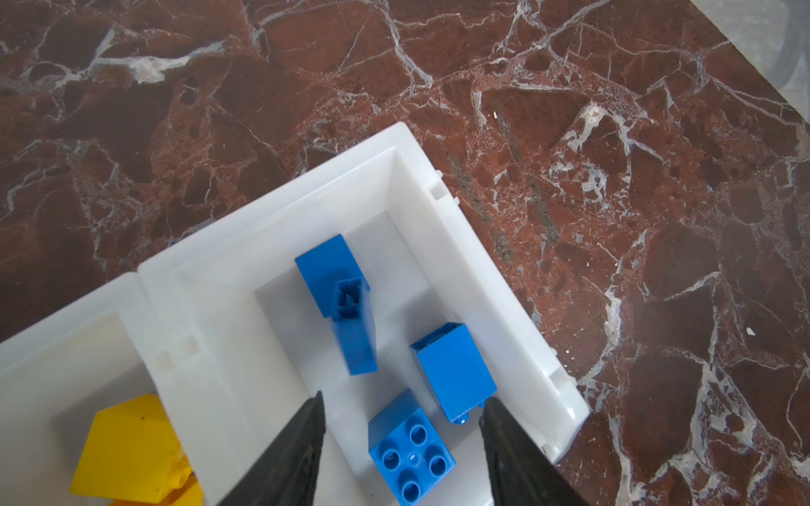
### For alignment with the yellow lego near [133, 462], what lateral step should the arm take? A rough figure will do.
left: 0.12 meters

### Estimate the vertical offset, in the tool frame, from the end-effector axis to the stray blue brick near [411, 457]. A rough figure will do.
down: 0.06 meters

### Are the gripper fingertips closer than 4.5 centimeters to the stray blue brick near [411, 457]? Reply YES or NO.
NO

